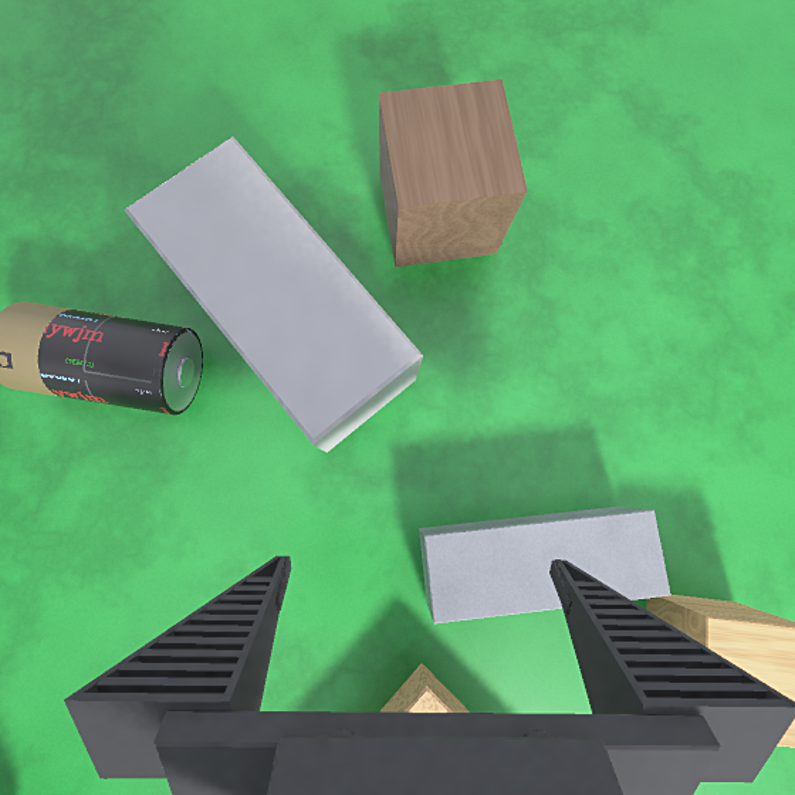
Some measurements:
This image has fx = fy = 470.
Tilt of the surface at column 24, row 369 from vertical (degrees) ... 51
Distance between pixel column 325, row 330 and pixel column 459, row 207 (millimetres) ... 64
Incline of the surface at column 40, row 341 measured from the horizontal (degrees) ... 1
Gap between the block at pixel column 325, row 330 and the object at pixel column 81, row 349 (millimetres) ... 9
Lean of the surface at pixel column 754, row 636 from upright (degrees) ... 90
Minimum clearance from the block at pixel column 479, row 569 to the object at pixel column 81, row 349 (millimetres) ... 101
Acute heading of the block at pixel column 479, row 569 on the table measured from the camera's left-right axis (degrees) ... 6
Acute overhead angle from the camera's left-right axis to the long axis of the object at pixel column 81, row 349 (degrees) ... 9
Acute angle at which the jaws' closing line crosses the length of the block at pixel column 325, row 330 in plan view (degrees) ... 49
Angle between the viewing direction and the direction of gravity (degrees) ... 11
